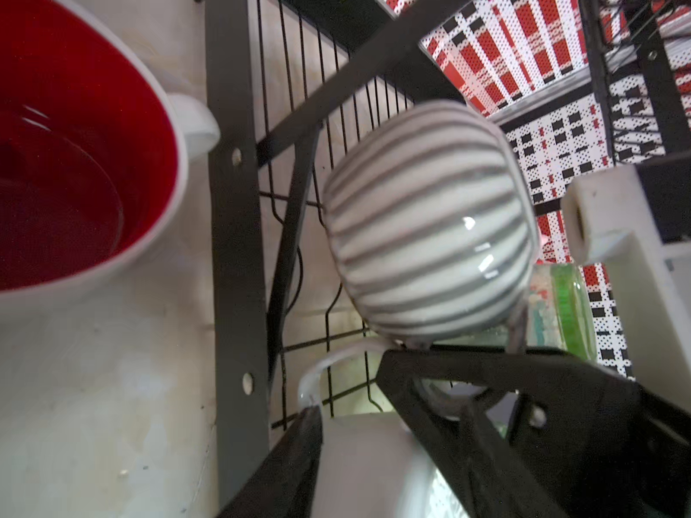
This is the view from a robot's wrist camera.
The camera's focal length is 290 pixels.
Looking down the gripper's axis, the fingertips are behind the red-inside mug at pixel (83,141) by 0.069 m.
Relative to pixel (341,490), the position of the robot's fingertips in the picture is higher.
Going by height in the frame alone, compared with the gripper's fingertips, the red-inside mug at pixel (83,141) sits higher.
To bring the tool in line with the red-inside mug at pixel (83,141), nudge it left.
